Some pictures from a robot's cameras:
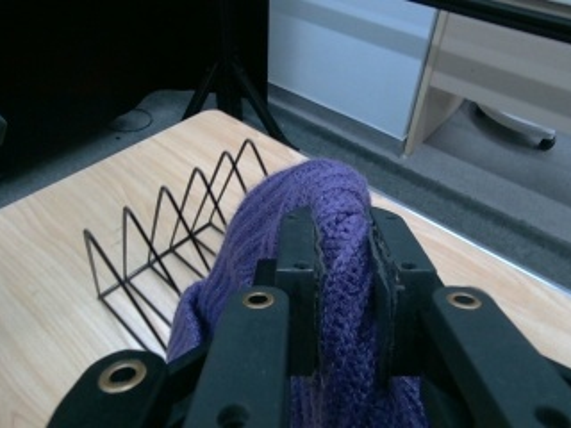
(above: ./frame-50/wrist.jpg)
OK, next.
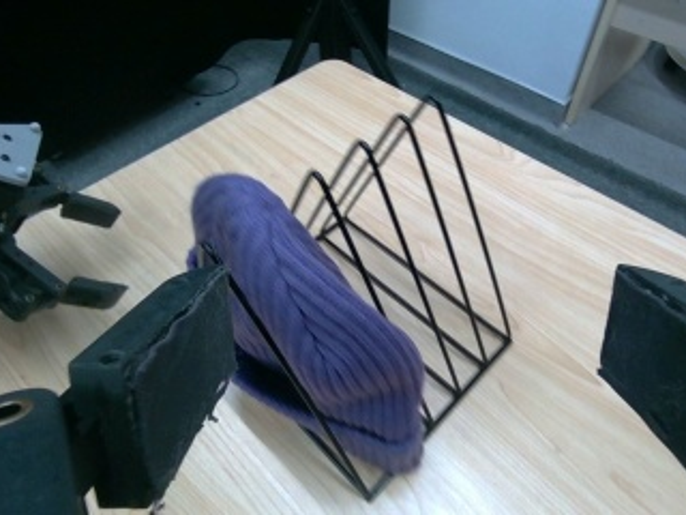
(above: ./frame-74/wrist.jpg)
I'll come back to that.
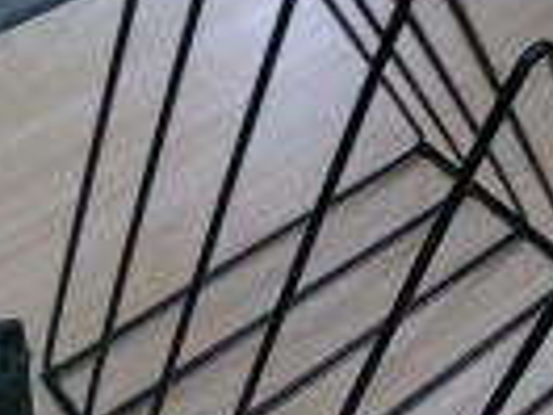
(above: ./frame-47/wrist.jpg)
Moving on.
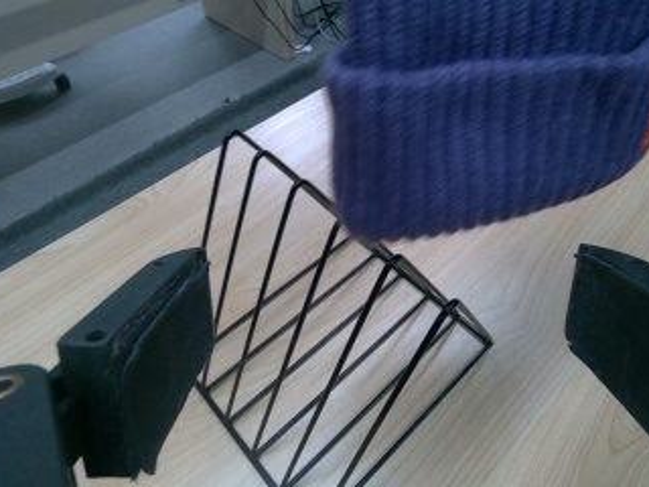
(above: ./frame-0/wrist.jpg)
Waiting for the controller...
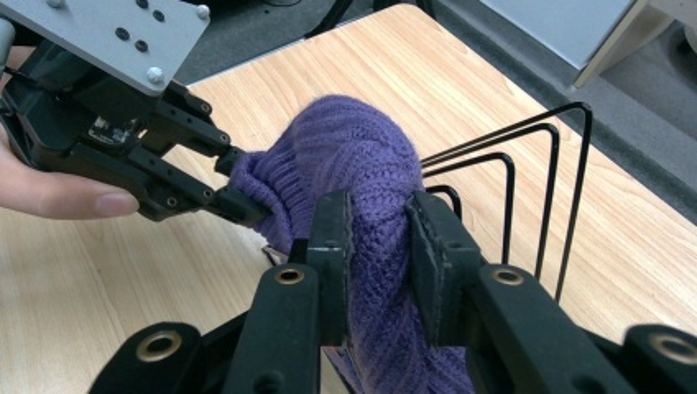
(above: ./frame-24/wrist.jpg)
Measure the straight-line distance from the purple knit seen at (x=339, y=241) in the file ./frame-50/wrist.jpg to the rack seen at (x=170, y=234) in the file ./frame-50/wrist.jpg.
17.2in.
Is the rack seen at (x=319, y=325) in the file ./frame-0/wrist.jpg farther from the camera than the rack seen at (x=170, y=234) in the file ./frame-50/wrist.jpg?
Nope.
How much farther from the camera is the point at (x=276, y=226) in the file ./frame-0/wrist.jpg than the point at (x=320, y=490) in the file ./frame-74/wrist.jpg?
5.2in.
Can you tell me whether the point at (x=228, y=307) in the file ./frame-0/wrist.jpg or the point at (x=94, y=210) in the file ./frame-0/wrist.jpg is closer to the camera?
The point at (x=228, y=307) in the file ./frame-0/wrist.jpg.
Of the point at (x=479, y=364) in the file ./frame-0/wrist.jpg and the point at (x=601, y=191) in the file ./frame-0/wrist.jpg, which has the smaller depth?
The point at (x=479, y=364) in the file ./frame-0/wrist.jpg.
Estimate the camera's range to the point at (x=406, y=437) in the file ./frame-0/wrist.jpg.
11.9in.
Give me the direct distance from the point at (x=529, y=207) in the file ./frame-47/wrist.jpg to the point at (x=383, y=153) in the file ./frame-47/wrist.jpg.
2.7in.
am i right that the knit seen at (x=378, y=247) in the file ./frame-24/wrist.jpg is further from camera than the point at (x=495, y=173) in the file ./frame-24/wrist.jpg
Nope.
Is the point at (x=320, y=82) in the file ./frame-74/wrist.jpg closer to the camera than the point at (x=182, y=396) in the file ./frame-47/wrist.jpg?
Nope.
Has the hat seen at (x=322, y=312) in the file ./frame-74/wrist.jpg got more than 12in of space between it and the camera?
Nope.
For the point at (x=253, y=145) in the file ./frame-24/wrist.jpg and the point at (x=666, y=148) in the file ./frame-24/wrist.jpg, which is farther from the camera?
The point at (x=666, y=148) in the file ./frame-24/wrist.jpg.
